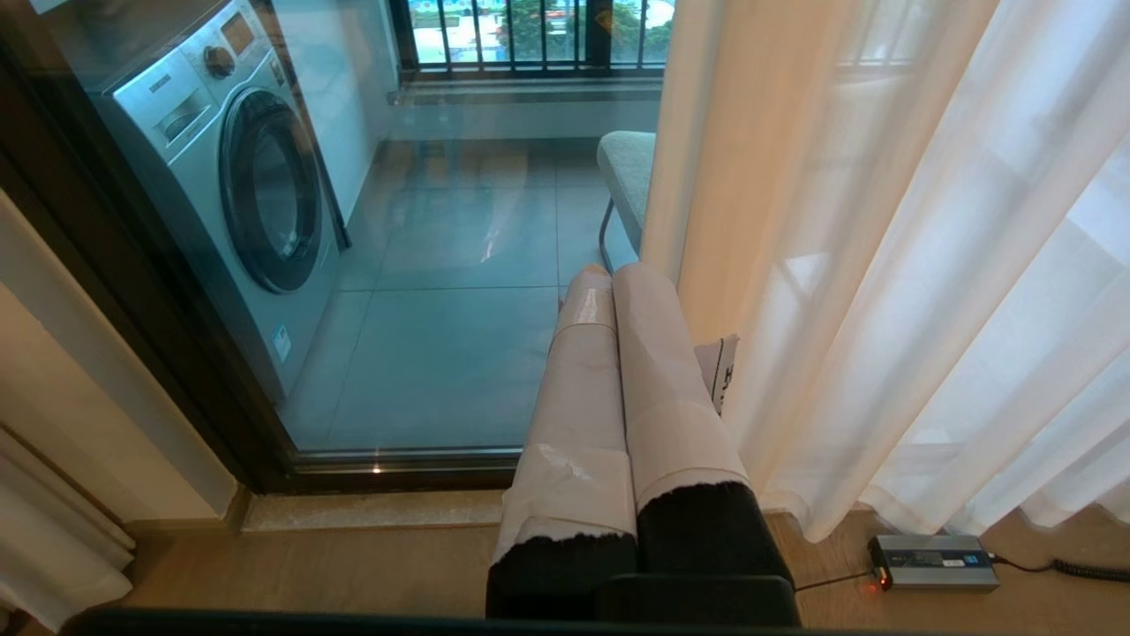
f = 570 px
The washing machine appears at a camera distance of 78.4 centimetres.
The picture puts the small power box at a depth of 118.5 centimetres.
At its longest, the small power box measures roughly 24.0 centimetres.
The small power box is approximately 10.5 centimetres in width.
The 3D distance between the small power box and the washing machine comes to 146.2 centimetres.
